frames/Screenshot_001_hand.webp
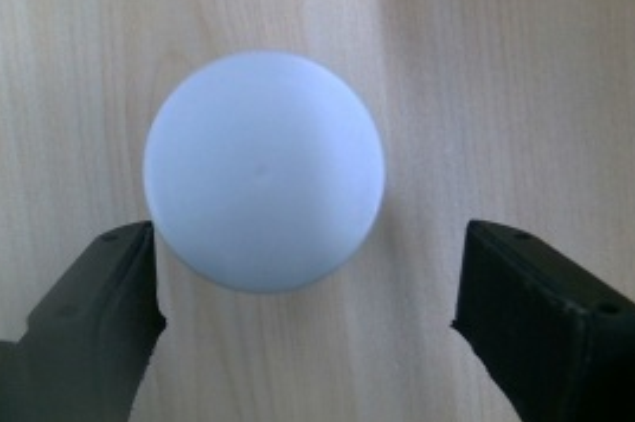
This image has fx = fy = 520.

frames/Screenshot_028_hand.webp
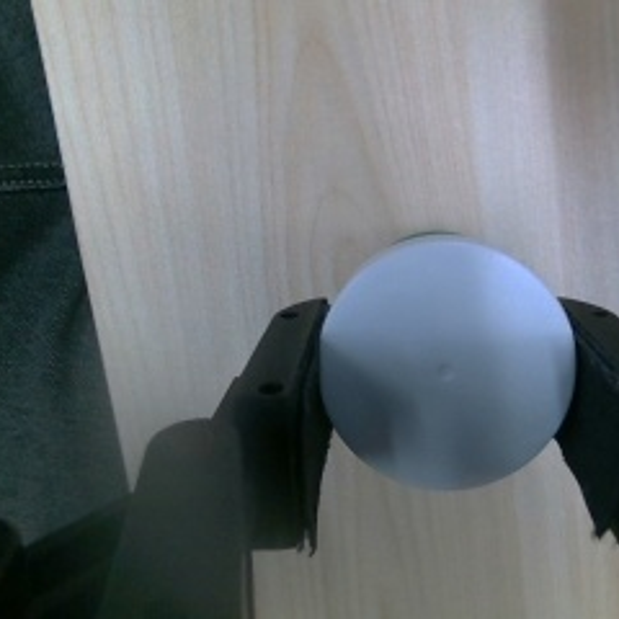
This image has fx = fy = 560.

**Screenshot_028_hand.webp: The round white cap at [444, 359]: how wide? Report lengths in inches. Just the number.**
1.3

